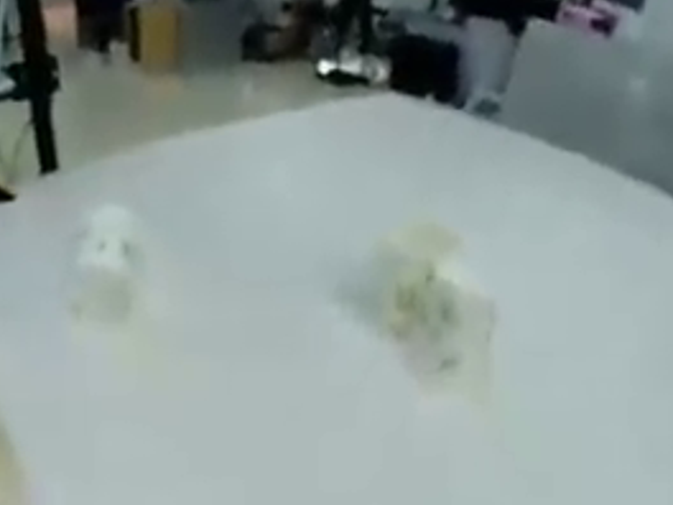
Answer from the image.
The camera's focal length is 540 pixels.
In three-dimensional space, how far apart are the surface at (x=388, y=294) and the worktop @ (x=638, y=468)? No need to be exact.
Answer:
24 cm
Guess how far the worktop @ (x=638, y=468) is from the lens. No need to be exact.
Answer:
34 cm
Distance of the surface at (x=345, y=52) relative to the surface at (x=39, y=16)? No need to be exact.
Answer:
506 cm
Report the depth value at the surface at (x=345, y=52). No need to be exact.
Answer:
544 cm
